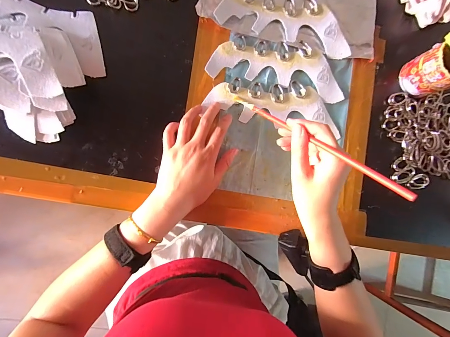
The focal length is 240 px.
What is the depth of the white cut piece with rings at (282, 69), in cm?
37.9
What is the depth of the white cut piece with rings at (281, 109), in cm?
37.5
